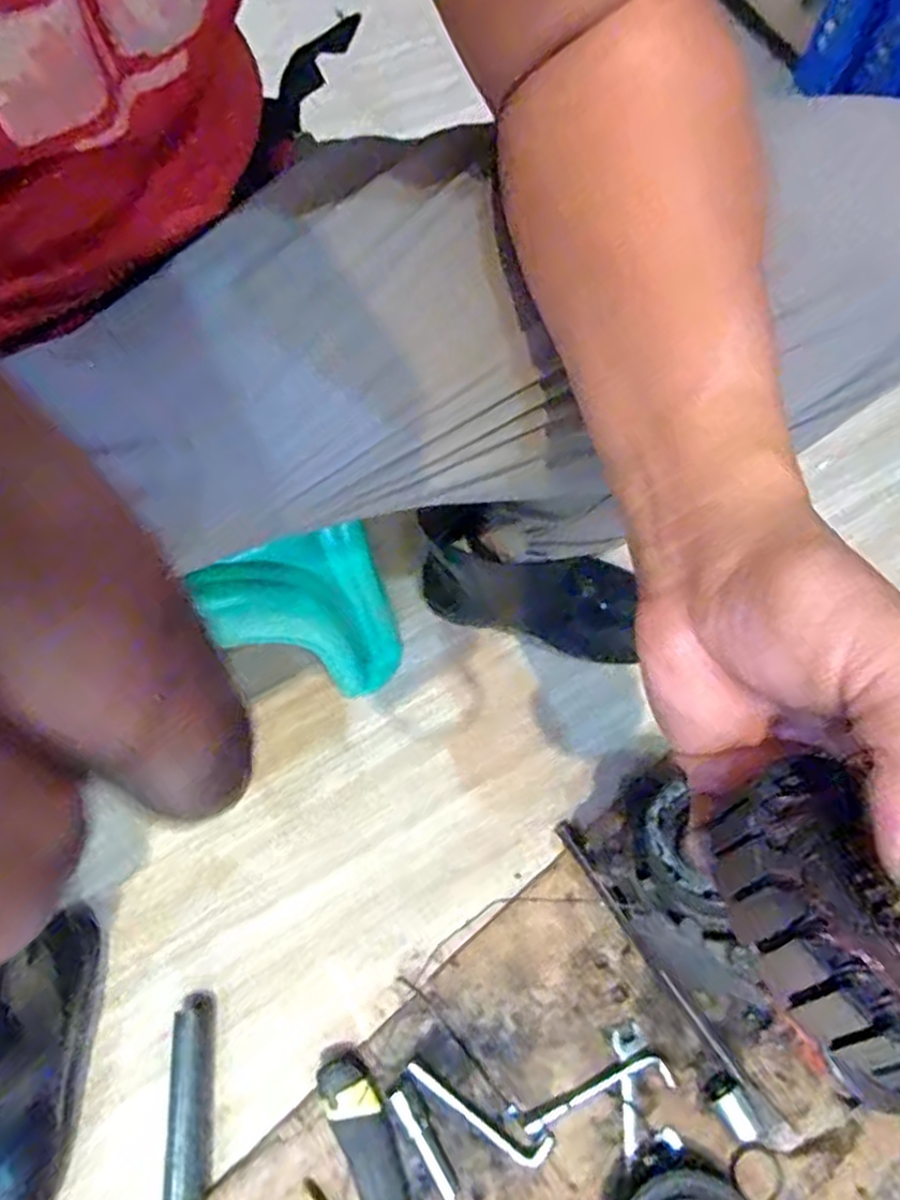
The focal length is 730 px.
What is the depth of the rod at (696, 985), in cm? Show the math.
Opposite edges: (575, 822), (799, 1146)
Actual size across the line of sight ≈ 31.4 cm
Apparent size = √((799 − 575)² + (1146 − 822)²) = 394 px
Distance from the camera = focal length × actual size ÷ apparent size = 730 × 31.4 ÷ 394 = 58.2 cm
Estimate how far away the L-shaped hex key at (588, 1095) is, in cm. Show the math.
Opposite edges: (521, 1118), (667, 1066)
Actual size across the line of sight ≈ 11.7 cm
Apparent size = √((667 − 521)² + (1118 − 1066)²) = 155 px
Distance from the camera = focal length × actual size ÷ apparent size = 730 × 11.7 ÷ 155 = 55.1 cm
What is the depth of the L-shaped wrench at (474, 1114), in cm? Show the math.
Opposite edges: (406, 1072), (550, 1152)
Actual size across the line of sight ≈ 12.1 cm
Apparent size = √((550 − 406)² + (1152 − 1072)²) = 165 px
Distance from the camera = focal length × actual size ÷ apparent size = 730 × 12.1 ÷ 165 = 53.5 cm
